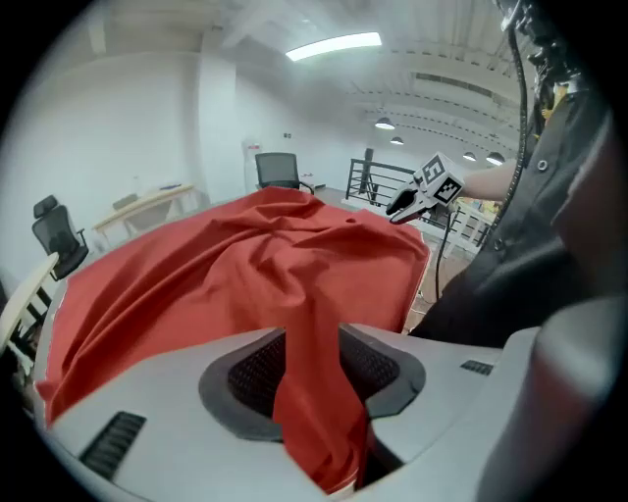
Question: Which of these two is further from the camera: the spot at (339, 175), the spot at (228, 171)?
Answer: The spot at (339, 175).

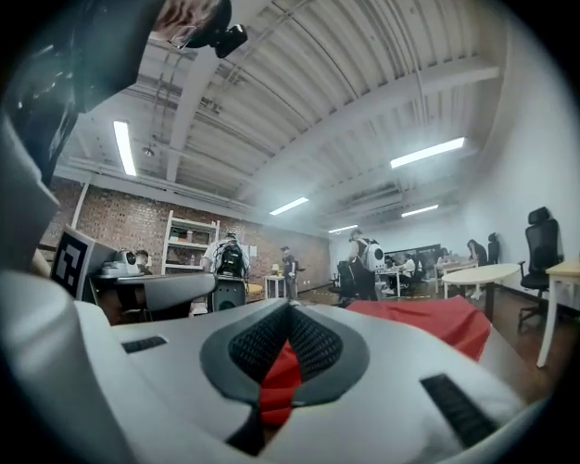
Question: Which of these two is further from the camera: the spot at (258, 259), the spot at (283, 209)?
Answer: The spot at (258, 259).

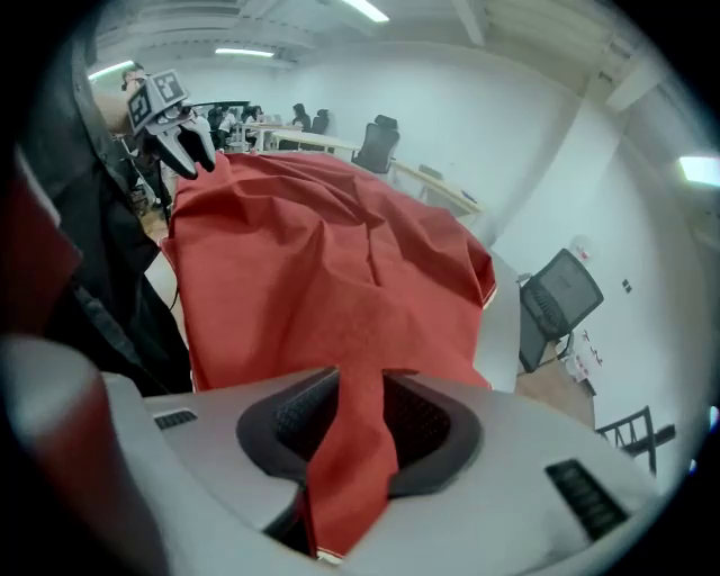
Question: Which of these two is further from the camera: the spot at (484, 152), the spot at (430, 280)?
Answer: The spot at (484, 152).

